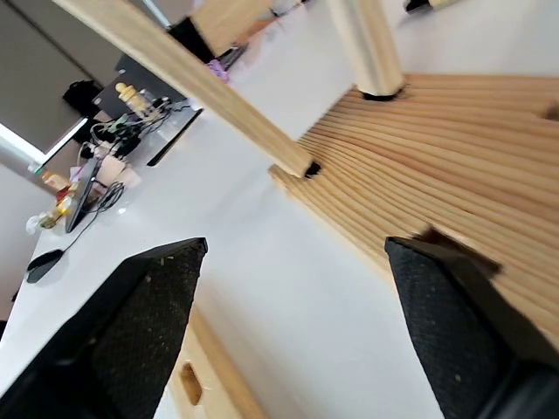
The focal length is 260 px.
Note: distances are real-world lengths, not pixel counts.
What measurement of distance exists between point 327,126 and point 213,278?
0.556 ft

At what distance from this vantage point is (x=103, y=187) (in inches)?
33.10

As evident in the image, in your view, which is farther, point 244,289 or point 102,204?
point 102,204

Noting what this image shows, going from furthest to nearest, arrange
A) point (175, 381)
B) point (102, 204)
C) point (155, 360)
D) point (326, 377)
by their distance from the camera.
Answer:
point (102, 204) > point (175, 381) > point (326, 377) > point (155, 360)

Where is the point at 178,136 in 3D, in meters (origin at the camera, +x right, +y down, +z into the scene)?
(-0.278, -0.229, 0.673)

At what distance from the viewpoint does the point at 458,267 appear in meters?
0.064

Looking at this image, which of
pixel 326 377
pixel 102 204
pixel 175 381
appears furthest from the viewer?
pixel 102 204

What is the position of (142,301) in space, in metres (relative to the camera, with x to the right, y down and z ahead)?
(-0.034, 0.017, 0.061)

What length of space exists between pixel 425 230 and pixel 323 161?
105mm

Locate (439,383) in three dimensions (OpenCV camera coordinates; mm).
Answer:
(38, 39, 66)

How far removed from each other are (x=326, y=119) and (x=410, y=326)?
0.211 meters

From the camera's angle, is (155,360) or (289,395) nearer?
(155,360)

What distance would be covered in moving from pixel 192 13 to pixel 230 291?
7.30 inches

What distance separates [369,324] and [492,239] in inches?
2.65

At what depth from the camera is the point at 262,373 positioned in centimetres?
15.3

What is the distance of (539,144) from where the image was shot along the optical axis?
120 millimetres

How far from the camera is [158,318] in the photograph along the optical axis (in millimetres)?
67

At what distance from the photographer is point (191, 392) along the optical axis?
6.47 inches

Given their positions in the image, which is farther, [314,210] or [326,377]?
[314,210]

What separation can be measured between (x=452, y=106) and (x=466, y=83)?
21mm

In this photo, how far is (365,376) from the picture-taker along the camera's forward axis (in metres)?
0.123

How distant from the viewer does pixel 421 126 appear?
16.9 cm

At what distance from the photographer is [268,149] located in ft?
0.624
